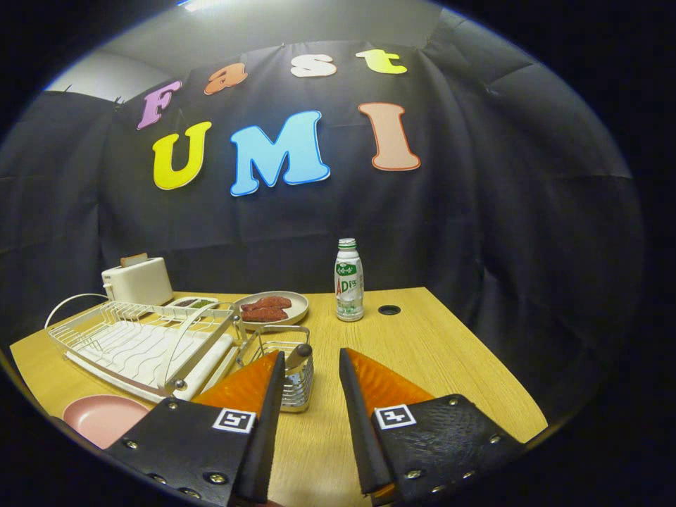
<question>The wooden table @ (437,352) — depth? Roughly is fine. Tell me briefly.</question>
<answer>Somewhere near 33 centimetres.</answer>
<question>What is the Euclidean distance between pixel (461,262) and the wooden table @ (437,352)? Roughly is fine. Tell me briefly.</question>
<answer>roughly 48 centimetres</answer>
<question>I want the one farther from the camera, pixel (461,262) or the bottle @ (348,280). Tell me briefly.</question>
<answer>Pixel (461,262), by depth.</answer>
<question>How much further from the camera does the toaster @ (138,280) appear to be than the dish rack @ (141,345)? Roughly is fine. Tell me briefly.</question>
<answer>Close to 16 centimetres.</answer>
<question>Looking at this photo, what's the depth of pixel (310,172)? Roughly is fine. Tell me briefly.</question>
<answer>I'd say 66 centimetres.</answer>
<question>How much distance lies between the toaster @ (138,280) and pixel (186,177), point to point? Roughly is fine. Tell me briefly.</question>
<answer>Straight line: 48 centimetres.</answer>
